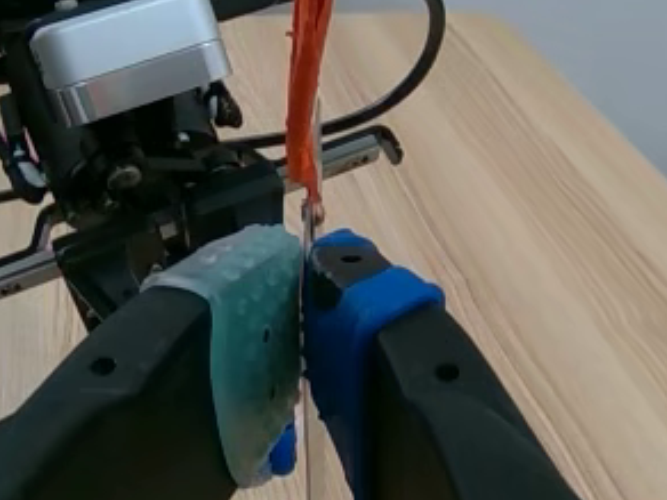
**what's the gap in depth from pixel (174, 65) to pixel (649, 250)
1) 375 mm
2) 676 mm**
1) 375 mm

**what's the gap in depth from pixel (494, 288) to pixel (572, 74)
1) 591 mm
2) 128 mm
3) 1272 mm
4) 274 mm**
1) 591 mm

**what's the gap in depth from pixel (227, 202) to pixel (510, 311)
1) 633 mm
2) 295 mm**
2) 295 mm

**How much is the distance from pixel (174, 65) to pixel (510, 311)?
1) 651 mm
2) 363 mm**
2) 363 mm

**How far do you reckon pixel (227, 202) is from pixel (649, 250)?
1) 444 mm
2) 127 mm
3) 237 mm
4) 68 mm**
1) 444 mm

**In this picture, how far from the camera is pixel (135, 195)?
1) 278 mm
2) 536 mm**
1) 278 mm

**Give me the direct distance from pixel (135, 195) to pixel (494, 288).
1) 563 mm
2) 359 mm
3) 230 mm
4) 881 mm**
2) 359 mm

